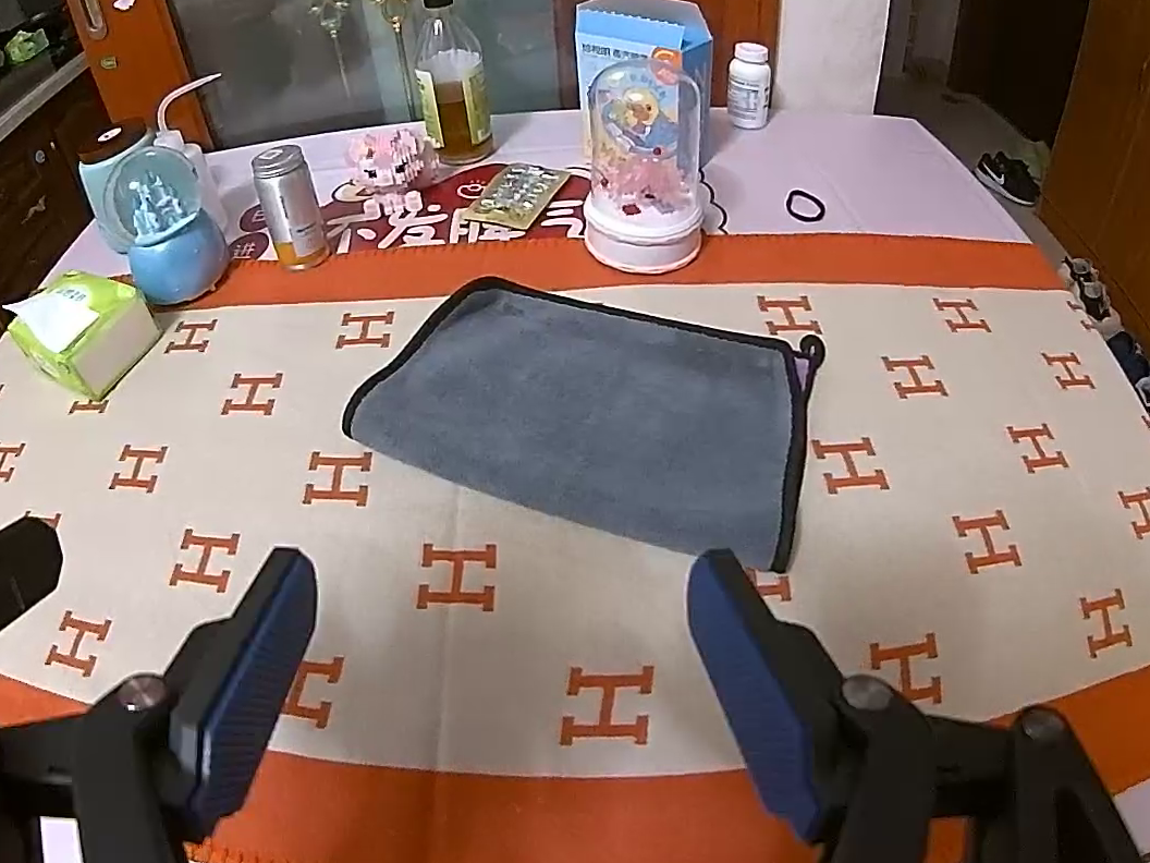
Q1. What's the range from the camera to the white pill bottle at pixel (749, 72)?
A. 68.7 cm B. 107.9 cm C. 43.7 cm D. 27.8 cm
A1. A. 68.7 cm

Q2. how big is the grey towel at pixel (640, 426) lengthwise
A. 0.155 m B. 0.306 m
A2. B. 0.306 m

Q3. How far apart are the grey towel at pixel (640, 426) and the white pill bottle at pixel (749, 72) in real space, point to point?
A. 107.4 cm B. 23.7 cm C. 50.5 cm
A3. C. 50.5 cm

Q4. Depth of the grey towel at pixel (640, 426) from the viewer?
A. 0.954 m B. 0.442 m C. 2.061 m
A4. B. 0.442 m

